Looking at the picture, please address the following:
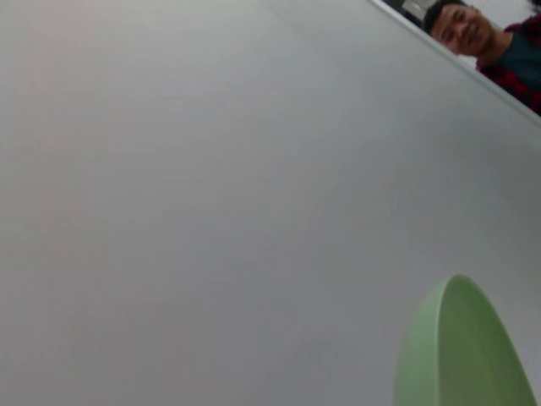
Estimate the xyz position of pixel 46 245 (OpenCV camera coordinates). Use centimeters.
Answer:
(-20.3, 3.8, 48.5)

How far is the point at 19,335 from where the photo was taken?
430mm

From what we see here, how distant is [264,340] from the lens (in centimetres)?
53.5

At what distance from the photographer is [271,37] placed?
2.945 ft

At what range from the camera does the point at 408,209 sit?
77.5cm

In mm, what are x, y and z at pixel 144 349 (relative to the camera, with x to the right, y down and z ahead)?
(-109, 132, 473)

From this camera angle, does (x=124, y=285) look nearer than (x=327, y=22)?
Yes

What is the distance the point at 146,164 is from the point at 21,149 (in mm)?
130

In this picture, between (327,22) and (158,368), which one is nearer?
(158,368)

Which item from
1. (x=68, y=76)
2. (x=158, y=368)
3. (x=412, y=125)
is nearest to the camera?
(x=158, y=368)

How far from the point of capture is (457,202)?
0.846 meters

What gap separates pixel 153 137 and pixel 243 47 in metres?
0.285

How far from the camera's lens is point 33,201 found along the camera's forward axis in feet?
1.680

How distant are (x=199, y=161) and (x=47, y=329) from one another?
277 mm

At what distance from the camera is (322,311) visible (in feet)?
1.931

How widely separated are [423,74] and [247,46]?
41.9 centimetres

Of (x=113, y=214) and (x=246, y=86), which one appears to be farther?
(x=246, y=86)

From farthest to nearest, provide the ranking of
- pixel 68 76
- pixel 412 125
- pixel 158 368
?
pixel 412 125, pixel 68 76, pixel 158 368

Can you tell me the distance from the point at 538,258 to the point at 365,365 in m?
0.446

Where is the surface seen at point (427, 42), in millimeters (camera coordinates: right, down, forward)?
(359, -360, 1149)

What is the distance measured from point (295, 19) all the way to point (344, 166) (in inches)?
14.44

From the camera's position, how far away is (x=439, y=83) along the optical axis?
107.8cm

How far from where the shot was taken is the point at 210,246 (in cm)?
56.7
